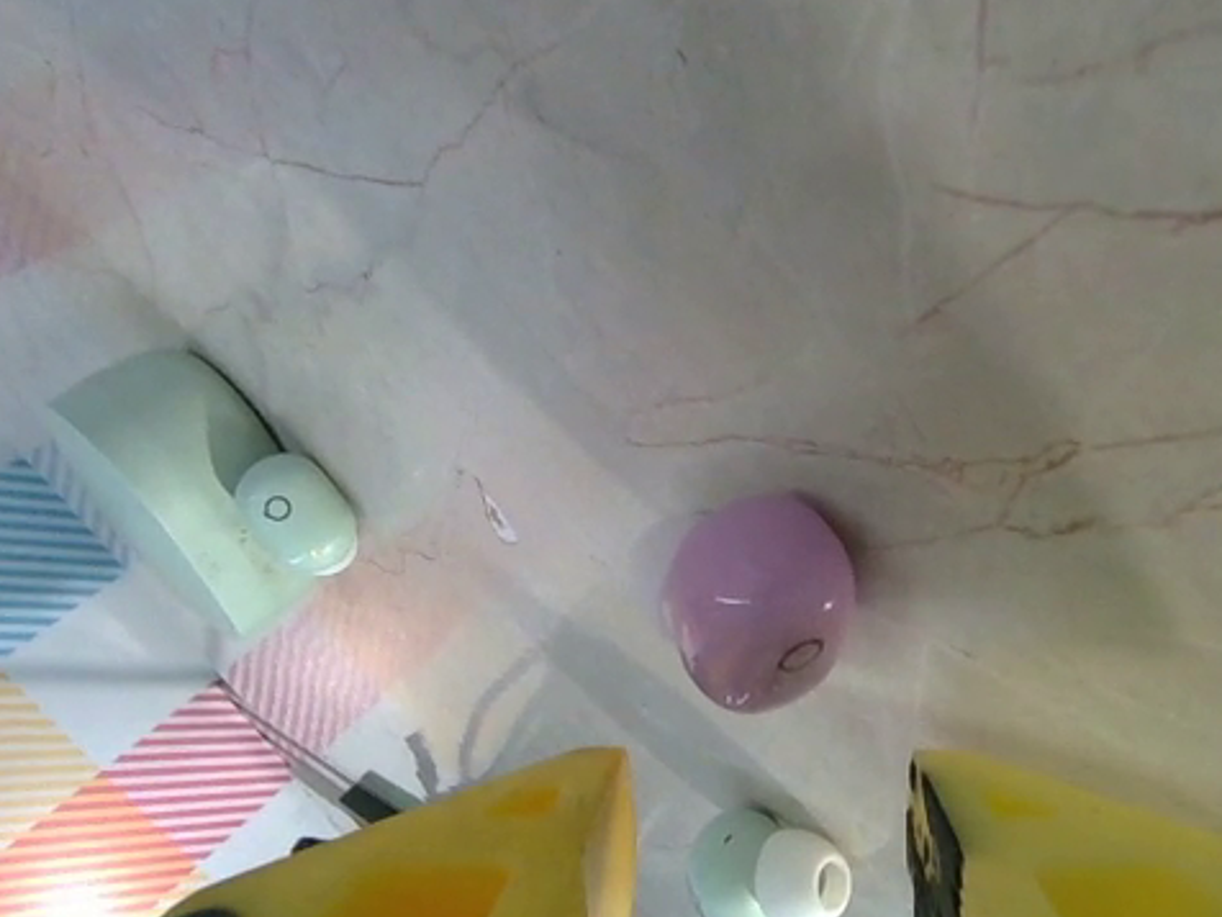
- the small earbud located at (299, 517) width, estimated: 0.9 inches
